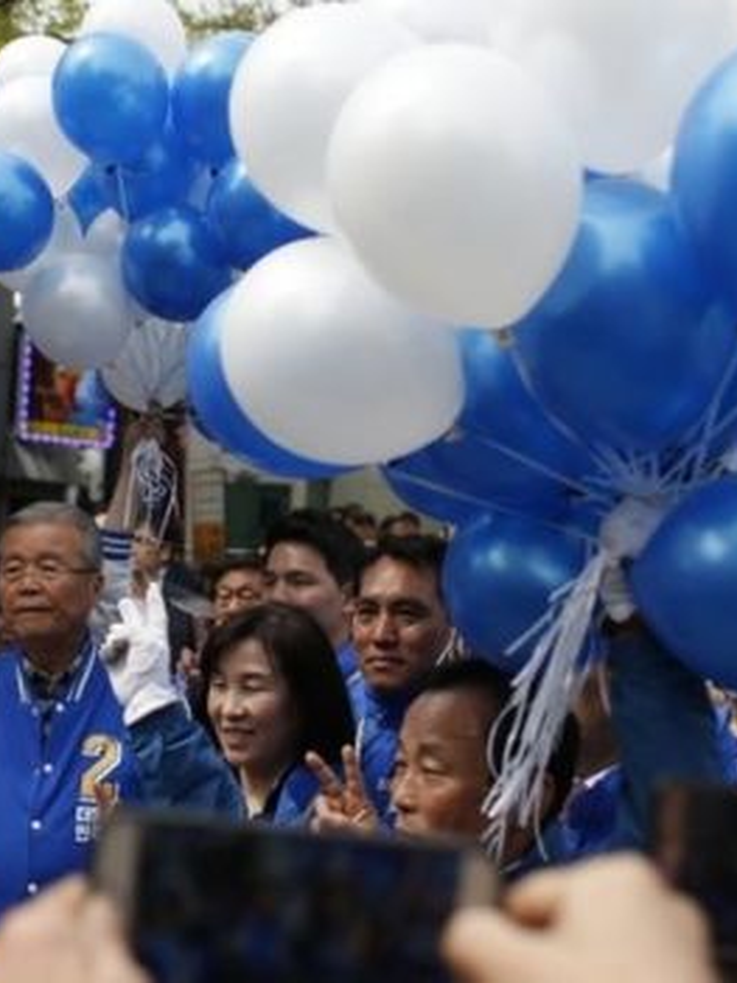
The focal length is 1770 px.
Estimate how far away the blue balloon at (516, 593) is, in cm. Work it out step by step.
Opposite edges: (549, 522), (468, 650)
Actual span ~ 21.3 cm
Span in pixels = sqrt((549 - 468)**2 + (650 - 522)**2) = 151 px
Depth = focal length * actual span / span in pixels = 1770 * 21.3 / 151 = 249.7 cm
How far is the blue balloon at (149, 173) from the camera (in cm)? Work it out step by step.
Opposite edges: (109, 202), (192, 151)
Actual span ~ 27.7 cm
Span in pixels = sqrt((192 - 109)**2 + (202 - 151)**2) = 97 px
Depth = focal length * actual span / span in pixels = 1770 * 27.7 / 97 = 505.5 cm
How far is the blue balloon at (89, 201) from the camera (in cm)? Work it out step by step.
Opposite edges: (72, 211), (107, 177)
Actual span ~ 14.7 cm
Span in pixels = sqrt((107 - 72)**2 + (211 - 177)**2) = 49 px
Depth = focal length * actual span / span in pixels = 1770 * 14.7 / 49 = 531.0 cm
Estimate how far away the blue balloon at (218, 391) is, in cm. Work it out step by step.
Opposite edges: (216, 297), (333, 477)
Actual span ~ 34.1 cm
Span in pixels = sqrt((333 - 216)**2 + (477 - 297)**2) = 215 px
Depth = focal length * actual span / span in pixels = 1770 * 34.1 / 215 = 280.7 cm
